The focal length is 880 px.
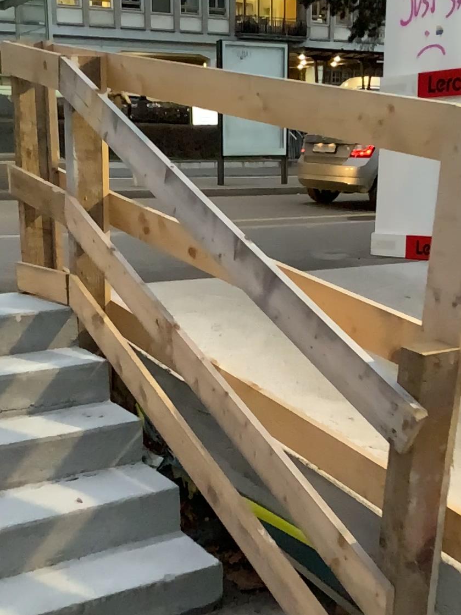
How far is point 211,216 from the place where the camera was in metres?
2.61

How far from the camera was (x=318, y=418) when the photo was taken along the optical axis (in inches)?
110

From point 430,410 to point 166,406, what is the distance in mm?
1283

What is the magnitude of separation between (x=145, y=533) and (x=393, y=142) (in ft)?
5.14

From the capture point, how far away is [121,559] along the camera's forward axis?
110 inches

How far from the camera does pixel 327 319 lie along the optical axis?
7.60ft

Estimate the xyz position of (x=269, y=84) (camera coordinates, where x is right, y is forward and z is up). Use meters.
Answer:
(0.11, 2.60, 0.64)

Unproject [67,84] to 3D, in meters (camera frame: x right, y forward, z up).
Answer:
(-0.60, 3.27, 0.81)

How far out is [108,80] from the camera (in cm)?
316

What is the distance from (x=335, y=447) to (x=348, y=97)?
0.99 metres

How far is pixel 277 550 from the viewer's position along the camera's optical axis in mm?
2598

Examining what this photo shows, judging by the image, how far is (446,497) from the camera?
2.43 meters

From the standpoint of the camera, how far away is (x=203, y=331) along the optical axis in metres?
3.66

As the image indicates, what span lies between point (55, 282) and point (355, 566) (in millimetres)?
2201

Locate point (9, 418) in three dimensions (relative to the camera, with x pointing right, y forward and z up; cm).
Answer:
(-79, 309, -40)

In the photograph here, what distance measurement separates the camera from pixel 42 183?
3928 millimetres
